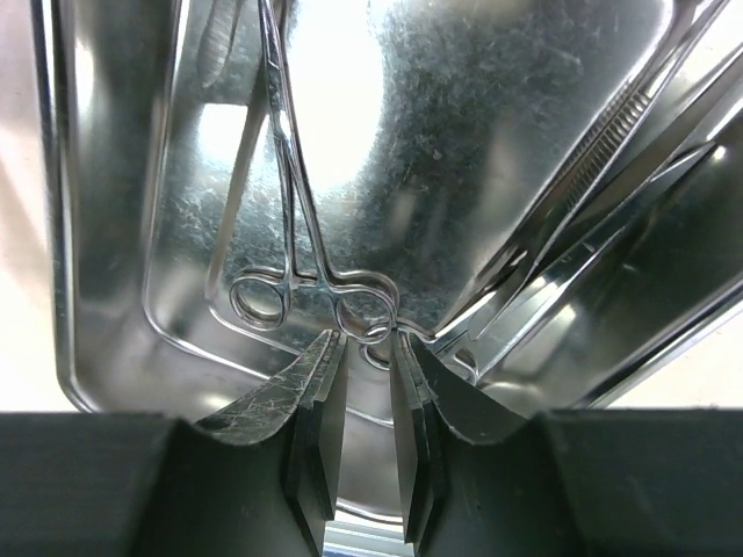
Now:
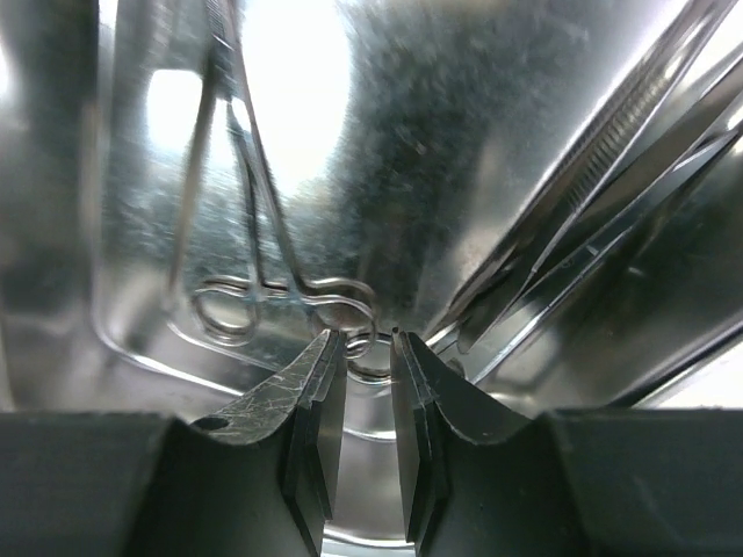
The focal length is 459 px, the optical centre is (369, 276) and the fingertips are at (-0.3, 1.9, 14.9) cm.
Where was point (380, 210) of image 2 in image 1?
[400, 208]
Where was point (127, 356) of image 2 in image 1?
[170, 340]
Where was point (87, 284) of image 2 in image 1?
[141, 273]
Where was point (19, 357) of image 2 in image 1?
[83, 337]
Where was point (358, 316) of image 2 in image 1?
[379, 305]
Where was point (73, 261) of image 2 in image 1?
[132, 251]
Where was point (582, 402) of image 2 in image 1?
[580, 392]
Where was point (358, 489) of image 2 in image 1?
[373, 472]
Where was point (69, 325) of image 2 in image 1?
[123, 309]
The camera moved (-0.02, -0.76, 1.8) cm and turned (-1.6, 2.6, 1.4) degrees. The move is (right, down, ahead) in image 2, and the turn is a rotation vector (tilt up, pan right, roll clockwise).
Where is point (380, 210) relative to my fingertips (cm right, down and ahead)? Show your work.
Match in image 1: (400, 208)
Lens distortion: small, but the point shifts too little to triangulate reliably
Estimated depth ≈ 13.0 cm
Right of the camera = (x - centre x) · depth / focal length = (380 - 369) · 13.0 / 459 = 0.3 cm
Down from the camera = (y - centre y) · depth / focal length = (210 - 276) · 13.0 / 459 = -1.9 cm
From the fingertips = (right, down, depth) - fingertips = (0.3, -1.9, 13.0) - (-0.3, 1.9, 14.9) = (0.6, -3.8, -1.9) cm
Is that point where the fingertips would close? no
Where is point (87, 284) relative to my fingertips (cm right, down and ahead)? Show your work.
Match in image 1: (141, 273)
Lens distortion: small
Without the rotation = (141, 273) rotated by (1.6, -2.6, -1.4) degrees = (114, 266)
Parallax in x = 114 - 87 = 27 px
Pixels from centre = 114 - 369 = -255 px
Depth = (focal length · move right - pixels from centre · move ahead) / parallax = (459 · (-0.02) - (-255) · 1.8) / 27 = (-9.18 - (-459)) / 27 = 449.82 / 27 = 16.7 cm
Right of the camera = (x - centre x) · depth / focal length = (87 - 369) · 16.7 / 459 = -10.3 cm
Down from the camera = (y - centre y) · depth / focal length = (284 - 276) · 16.7 / 459 = 0.3 cm
From the fingertips = (right, down, depth) - fingertips = (-10.3, 0.3, 16.7) - (-0.3, 1.9, 14.9) = (-10.0, -1.6, 1.8) cm
Is that point where the fingertips would close? no
